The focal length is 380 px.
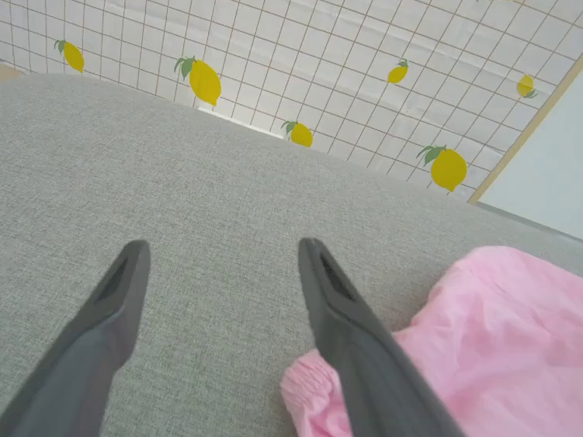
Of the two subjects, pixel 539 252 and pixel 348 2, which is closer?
pixel 539 252

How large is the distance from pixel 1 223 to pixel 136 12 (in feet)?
2.53

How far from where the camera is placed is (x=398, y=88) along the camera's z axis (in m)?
0.86

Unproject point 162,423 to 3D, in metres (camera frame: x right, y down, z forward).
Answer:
(-0.054, 0.087, 0.152)

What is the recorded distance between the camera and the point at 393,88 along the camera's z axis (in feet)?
2.81

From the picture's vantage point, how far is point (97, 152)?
0.28 m

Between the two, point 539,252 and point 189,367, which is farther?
point 539,252

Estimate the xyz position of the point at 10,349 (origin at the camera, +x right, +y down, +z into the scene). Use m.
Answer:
(-0.125, 0.059, 0.147)

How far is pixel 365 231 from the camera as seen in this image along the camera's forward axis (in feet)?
1.03

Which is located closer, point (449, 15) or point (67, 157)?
point (67, 157)

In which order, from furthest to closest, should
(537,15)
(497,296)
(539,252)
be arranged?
(537,15) > (539,252) > (497,296)

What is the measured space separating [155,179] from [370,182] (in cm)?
21.9

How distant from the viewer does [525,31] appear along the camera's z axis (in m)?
0.78

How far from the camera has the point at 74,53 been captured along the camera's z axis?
0.85 m

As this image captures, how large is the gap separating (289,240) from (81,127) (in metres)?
0.20

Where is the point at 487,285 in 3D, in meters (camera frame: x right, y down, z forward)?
(0.114, 0.040, 0.251)

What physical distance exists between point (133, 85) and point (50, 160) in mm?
726

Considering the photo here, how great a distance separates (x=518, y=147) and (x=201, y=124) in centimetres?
76.8

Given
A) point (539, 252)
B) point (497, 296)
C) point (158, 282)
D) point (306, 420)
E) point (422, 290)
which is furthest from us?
point (539, 252)

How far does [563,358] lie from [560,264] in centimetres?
17.9

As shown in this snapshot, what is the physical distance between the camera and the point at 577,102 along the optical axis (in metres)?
1.02

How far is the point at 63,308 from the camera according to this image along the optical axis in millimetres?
171

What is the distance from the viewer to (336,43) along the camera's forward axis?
811 mm
